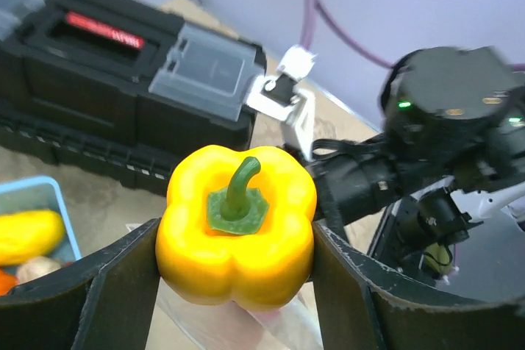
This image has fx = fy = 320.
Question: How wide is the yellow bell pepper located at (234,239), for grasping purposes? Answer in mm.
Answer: ~59 mm

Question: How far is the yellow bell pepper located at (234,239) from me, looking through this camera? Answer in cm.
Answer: ~11.8 cm

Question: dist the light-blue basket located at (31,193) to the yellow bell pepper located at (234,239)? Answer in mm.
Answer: ~366 mm

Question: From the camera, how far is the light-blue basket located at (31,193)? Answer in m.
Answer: ~0.377 m

